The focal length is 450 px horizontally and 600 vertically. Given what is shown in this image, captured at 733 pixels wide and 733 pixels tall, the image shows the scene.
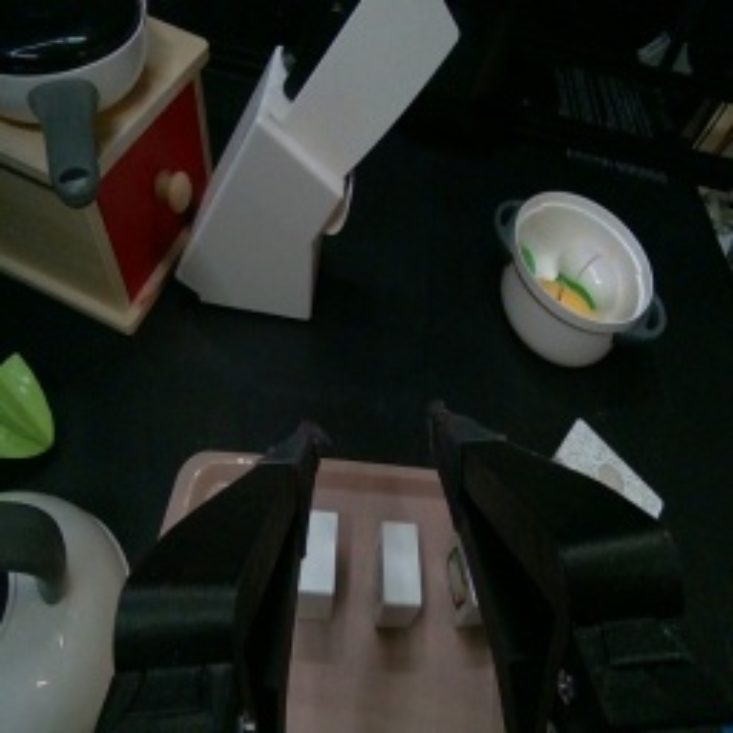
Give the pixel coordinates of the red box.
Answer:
(110, 196)

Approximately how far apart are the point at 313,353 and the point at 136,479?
14.3cm

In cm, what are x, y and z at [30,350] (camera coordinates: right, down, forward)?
(-25.1, -1.1, 33.0)

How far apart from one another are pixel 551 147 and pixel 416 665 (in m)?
0.46

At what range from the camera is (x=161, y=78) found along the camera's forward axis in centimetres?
31.4

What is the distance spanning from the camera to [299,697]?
0.26 m

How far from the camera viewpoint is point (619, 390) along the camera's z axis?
38.3 cm

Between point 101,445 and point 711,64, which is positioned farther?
point 711,64

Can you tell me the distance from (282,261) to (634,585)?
0.30 meters

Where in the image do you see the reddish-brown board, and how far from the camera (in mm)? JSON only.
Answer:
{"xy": [362, 505], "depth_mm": 314}

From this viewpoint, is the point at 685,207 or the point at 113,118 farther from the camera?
the point at 685,207

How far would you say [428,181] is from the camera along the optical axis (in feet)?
1.54

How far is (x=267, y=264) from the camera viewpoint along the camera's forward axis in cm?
33.9

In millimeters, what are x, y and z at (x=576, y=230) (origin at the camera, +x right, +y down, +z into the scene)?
(186, -93, 397)

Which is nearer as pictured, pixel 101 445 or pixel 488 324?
pixel 101 445

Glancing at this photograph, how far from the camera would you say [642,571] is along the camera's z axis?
7.3cm

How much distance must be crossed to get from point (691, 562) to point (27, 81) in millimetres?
488

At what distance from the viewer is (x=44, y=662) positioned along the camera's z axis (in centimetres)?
19.6

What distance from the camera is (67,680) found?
20.2 cm
